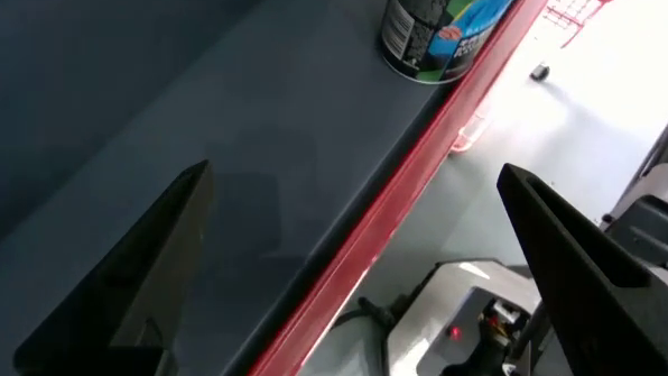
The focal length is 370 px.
If I'm looking through this camera, how far away is the spot at (359, 162)?
The distance from the camera to the spot at (359, 162) comes out to 0.219 m.
Camera distance of the spot at (525, 135)?
The camera sees the spot at (525, 135) at a depth of 1.257 m.
How far off is the spot at (35, 201) from whoever took this picture?
The range from the camera to the spot at (35, 201) is 0.204 m.
Distance from camera to the spot at (534, 157): does it exceed 2 m?
no
In this picture, how far from the camera is the spot at (554, 174)?
From the lens, the spot at (554, 174) is about 1.221 m away.
I'd like to know the distance between the spot at (525, 135) and the spot at (534, 157).
The direct distance between the spot at (525, 135) and the spot at (534, 157) works out to 0.085 m.
Quick one: depth of the spot at (463, 345)?
Judging by eye, the spot at (463, 345) is 0.824 m from the camera.
What is the direct line distance between the spot at (359, 162) and the spot at (35, 201)?
The Euclidean distance from the spot at (359, 162) to the spot at (35, 201) measures 0.187 m.
